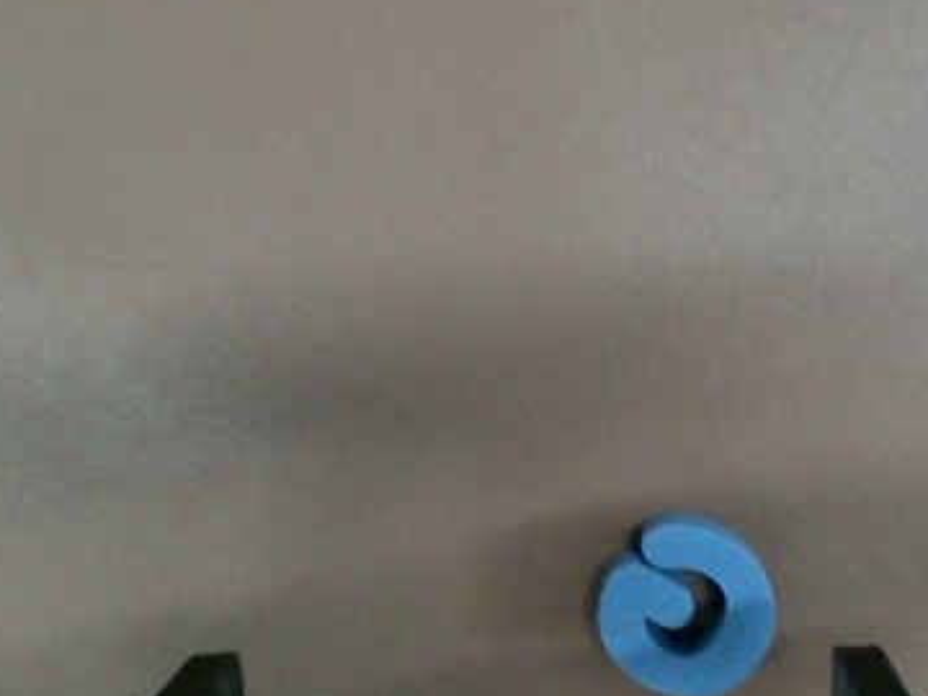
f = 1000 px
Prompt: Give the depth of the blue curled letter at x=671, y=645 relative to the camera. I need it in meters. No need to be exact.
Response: about 0.19 m

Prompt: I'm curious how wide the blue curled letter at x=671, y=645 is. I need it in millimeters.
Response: about 31 mm

